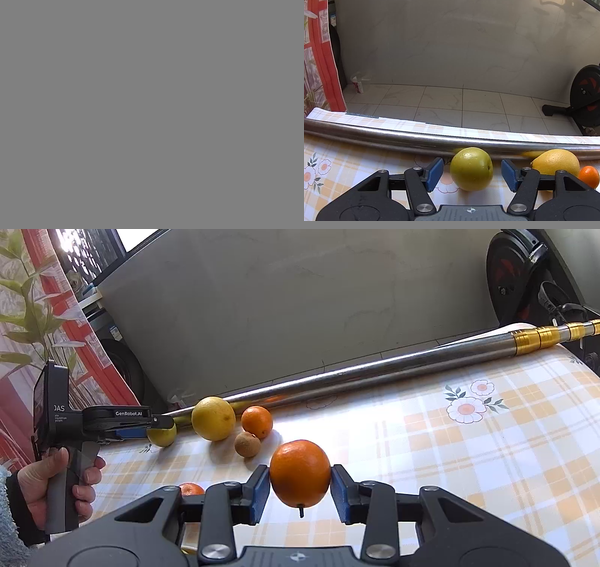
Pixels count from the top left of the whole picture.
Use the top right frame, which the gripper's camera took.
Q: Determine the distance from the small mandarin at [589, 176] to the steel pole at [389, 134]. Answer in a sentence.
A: The actual distance between the small mandarin at [589, 176] and the steel pole at [389, 134] is close to 0.272m.
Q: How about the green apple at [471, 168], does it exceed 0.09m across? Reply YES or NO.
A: NO
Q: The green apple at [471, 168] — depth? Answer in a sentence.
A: From the lens, the green apple at [471, 168] is about 0.150m away.
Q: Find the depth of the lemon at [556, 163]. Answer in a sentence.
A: In camera coordinates, the lemon at [556, 163] has a depth of 0.157m.
